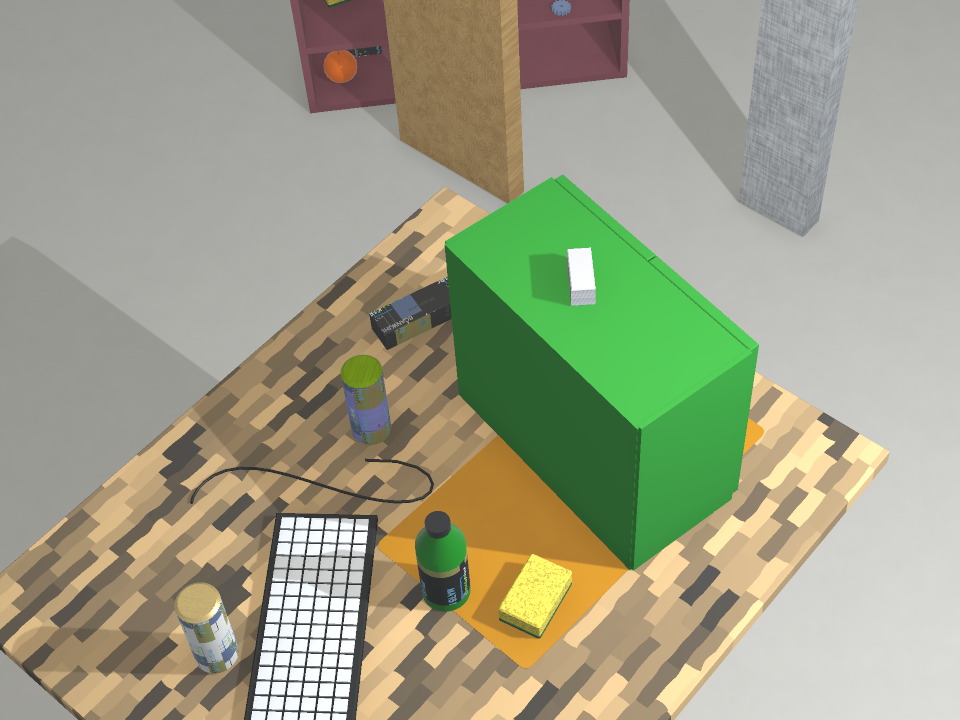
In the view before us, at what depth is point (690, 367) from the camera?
1791 mm

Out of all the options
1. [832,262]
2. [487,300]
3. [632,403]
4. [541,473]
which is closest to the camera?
[632,403]

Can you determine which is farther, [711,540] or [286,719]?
[711,540]

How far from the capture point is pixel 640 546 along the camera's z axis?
1.95 m

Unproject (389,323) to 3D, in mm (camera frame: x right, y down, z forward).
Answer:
(-124, -50, 2197)

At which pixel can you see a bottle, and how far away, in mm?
(442, 563), 1871 mm

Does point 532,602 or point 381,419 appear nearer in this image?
point 532,602

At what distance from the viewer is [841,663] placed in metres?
2.78

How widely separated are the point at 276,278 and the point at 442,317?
4.008ft

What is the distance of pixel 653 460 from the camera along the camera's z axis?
1813 mm

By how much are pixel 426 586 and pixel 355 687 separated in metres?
0.14

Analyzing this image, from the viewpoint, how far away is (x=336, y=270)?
3.39 m

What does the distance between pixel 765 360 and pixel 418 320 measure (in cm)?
118.6

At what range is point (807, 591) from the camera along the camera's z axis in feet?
9.42

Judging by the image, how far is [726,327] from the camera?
1823 mm

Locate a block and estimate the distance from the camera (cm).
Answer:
(581,276), 184.1 cm

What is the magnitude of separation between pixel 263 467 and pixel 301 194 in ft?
4.98

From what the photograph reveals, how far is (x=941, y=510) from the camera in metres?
2.96

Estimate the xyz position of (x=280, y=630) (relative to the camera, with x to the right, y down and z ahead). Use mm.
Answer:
(-241, 327, 1936)
